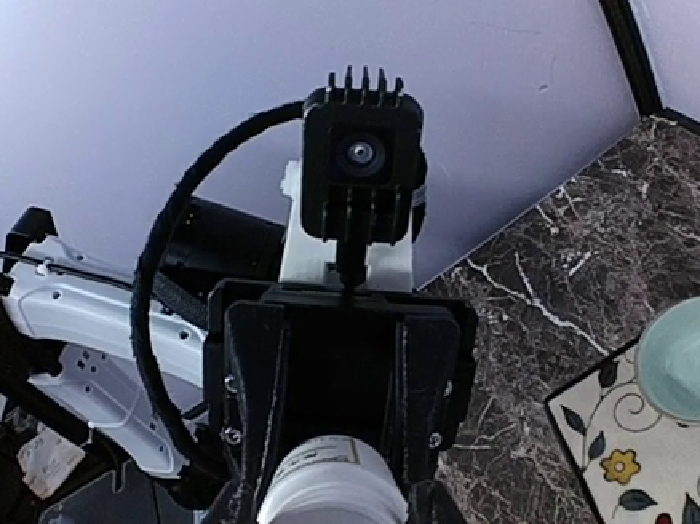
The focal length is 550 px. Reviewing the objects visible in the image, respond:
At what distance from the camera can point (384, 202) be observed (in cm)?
17.3

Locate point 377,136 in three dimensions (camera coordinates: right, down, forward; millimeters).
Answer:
(8, -37, 160)

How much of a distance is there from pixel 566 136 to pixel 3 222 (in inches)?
30.12

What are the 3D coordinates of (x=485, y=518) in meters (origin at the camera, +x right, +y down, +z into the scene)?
(0.128, 0.243, 0.470)

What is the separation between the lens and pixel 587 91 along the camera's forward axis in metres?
0.700

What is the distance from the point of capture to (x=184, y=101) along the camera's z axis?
0.579 m

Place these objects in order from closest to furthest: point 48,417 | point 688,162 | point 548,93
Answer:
point 688,162, point 548,93, point 48,417

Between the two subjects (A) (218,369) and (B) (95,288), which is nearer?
(A) (218,369)

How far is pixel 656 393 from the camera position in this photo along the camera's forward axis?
393 mm

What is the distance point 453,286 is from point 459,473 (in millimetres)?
258

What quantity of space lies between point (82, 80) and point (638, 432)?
2.187 feet

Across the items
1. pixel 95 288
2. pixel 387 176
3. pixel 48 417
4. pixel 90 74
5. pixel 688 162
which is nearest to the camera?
pixel 387 176

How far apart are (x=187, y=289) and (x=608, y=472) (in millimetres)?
381

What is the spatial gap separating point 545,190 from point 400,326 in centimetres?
65.6

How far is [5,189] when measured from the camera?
56.9 cm

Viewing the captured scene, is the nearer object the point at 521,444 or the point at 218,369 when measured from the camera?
the point at 218,369

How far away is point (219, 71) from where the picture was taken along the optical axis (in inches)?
22.49

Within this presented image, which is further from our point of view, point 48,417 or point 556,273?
point 48,417

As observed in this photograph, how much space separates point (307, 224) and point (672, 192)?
1.885ft

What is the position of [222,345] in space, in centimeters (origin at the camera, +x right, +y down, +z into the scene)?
(-4.5, 3.0, 18.8)

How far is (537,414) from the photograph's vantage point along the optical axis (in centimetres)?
51.3

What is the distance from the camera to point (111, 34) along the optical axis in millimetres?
519

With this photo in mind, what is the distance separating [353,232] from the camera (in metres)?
0.179
